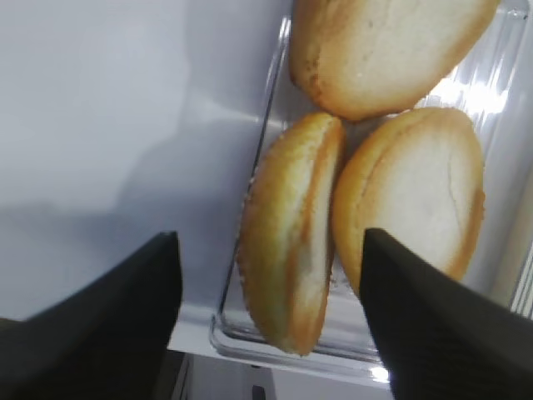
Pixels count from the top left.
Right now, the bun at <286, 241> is 0.012 meters from the gripper tips.
